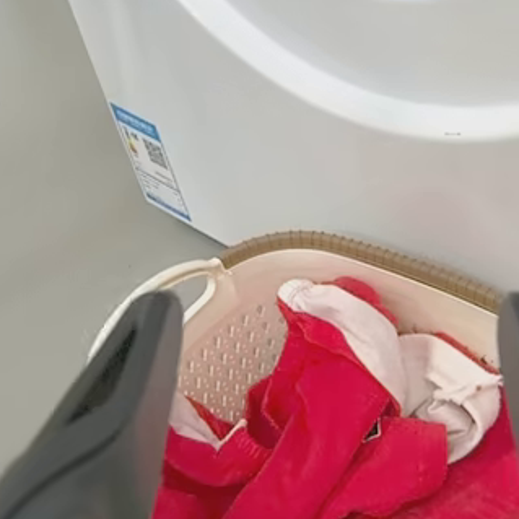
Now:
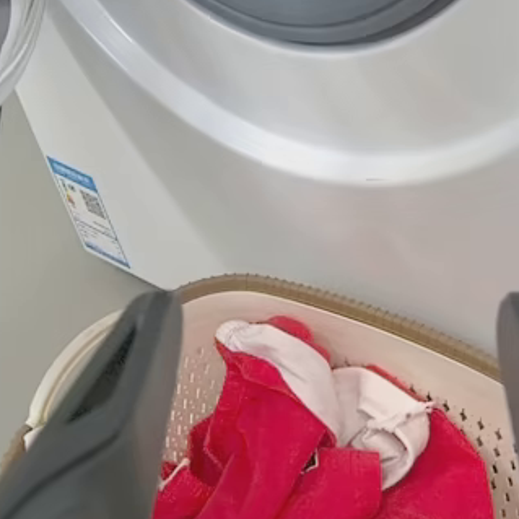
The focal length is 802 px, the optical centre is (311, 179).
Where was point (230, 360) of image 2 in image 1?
[292, 320]
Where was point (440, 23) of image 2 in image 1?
out of view
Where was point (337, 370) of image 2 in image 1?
[404, 336]
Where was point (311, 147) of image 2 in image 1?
[385, 99]
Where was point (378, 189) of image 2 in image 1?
[457, 146]
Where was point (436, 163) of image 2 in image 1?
out of view
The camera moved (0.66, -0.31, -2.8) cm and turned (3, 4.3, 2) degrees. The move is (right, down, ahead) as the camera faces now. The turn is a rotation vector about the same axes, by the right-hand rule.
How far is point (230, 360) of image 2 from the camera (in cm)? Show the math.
In image 1: (292, 320)
Lens distortion: small
With the camera's turn undone = (292, 320) rotated by (-3, -4.3, -2) degrees = (237, 366)
Disparity in x = 237 - 230 = 7 px, too small to triangulate
Depth ~ 54.7 cm
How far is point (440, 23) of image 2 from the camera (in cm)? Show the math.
In image 1: out of view, so can't triangulate
Depth ~ 39.7 cm
